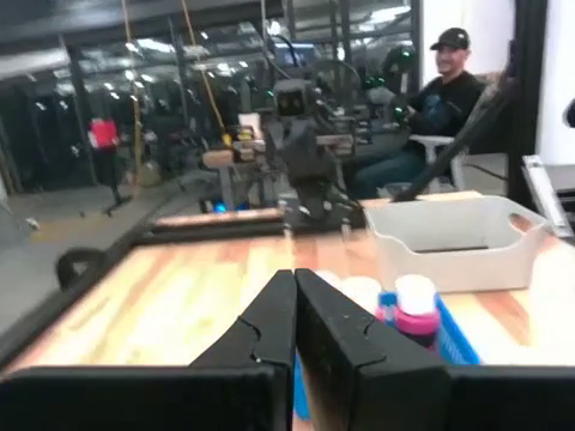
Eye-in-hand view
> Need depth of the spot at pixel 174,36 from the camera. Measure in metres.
4.23 m
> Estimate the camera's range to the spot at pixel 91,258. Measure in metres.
0.65 m
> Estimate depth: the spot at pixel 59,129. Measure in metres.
4.48 m
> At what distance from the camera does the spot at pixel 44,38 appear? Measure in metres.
4.20 m
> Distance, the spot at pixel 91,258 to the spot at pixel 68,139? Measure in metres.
4.61 m
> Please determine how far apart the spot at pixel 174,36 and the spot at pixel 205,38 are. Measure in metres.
0.35 m
